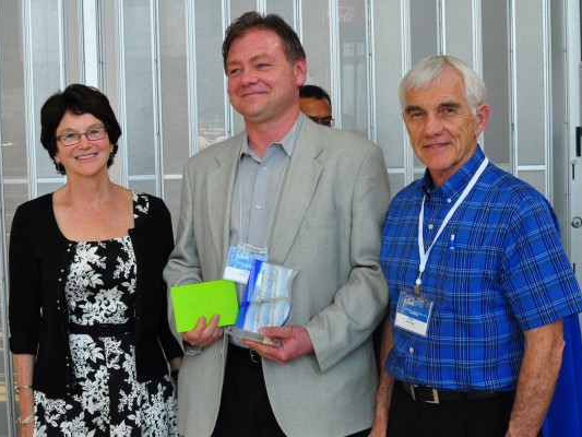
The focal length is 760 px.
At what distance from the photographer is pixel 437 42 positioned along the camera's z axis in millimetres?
3516

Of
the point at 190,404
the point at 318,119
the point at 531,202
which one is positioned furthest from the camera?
the point at 318,119

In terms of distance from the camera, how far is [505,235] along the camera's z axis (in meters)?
1.97

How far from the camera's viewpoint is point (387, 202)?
8.06 ft

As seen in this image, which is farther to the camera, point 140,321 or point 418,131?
point 140,321

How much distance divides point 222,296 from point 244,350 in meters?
0.22

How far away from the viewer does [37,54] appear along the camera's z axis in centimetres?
362

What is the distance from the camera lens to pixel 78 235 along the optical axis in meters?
2.69

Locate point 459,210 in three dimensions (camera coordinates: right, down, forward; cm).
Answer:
(46, -2, 207)

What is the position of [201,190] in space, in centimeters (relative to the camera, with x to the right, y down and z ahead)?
(-30, -9, 255)

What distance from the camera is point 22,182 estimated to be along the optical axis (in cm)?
367

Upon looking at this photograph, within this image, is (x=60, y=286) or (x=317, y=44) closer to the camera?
(x=60, y=286)

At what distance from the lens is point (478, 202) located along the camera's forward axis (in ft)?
6.70

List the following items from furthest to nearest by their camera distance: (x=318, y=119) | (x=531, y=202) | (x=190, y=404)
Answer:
(x=318, y=119)
(x=190, y=404)
(x=531, y=202)

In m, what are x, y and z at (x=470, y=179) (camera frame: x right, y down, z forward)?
(0.49, -0.11, 2.10)

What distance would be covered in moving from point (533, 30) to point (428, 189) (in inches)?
65.4

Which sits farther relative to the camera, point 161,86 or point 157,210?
point 161,86

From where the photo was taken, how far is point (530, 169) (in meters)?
3.53

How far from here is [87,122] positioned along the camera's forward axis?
2685 millimetres

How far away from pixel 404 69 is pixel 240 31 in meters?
1.27

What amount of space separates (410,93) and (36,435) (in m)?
1.74

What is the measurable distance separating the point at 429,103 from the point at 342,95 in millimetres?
1476

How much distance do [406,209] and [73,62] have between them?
2.04 meters
